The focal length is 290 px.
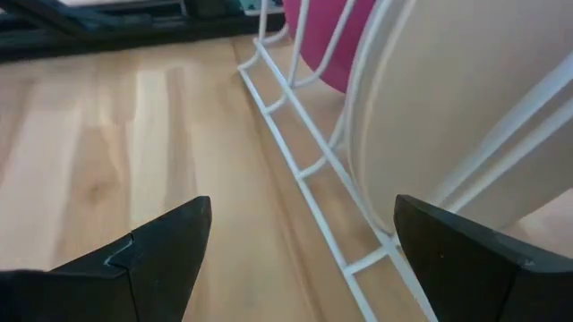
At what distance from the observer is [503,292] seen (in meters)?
0.060

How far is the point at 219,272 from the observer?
16.6 cm

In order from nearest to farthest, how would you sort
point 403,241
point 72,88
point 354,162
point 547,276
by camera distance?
1. point 547,276
2. point 403,241
3. point 354,162
4. point 72,88

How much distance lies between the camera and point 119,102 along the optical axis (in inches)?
10.07

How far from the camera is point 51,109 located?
249 millimetres

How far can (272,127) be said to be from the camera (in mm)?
239

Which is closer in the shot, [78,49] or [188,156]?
[188,156]

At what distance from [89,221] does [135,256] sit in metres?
0.156

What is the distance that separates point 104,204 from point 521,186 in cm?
24.1

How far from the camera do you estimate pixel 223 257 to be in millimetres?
172

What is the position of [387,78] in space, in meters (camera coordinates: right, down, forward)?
(0.035, -0.028, 0.100)

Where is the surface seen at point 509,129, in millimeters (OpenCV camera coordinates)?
(87, -11, 110)

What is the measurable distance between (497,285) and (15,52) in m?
0.404

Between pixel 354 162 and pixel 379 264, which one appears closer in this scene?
pixel 354 162

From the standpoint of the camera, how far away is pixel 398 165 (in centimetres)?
12.1

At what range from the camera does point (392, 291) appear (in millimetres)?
159
